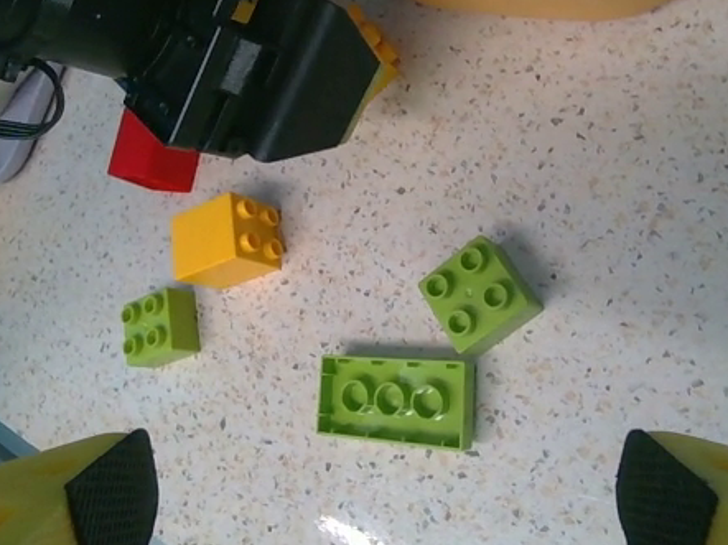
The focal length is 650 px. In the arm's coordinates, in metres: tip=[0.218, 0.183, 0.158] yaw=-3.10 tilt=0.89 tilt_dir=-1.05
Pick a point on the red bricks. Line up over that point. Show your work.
Red bricks: at (152, 158)
Going straight down, the gripper lands at: (606, 439)
Gap right in the picture ≈ -0.200 m
Gap up in the picture ≈ 0.136 m
Picture right, in the arm's axes = (cos(yaw), sin(yaw)) = (cos(-3.10), sin(-3.10)) = (-0.999, -0.042)
Picture up, in the arm's axes = (-sin(yaw), cos(yaw)) = (0.042, -0.999)
Move = gap right × picture right + gap up × picture up = -0.200 × (-0.999, -0.042) + 0.136 × (0.042, -0.999) = (0.206, -0.127) m
New position = tip + move = (0.218, 0.183) + (0.206, -0.127) = (0.424, 0.056) m
Distance to move = √(0.206² + (-0.127)²) = 0.242 m
Lined up before the move (within 0.02 m)? 0.242 ≥ 0.02, so no
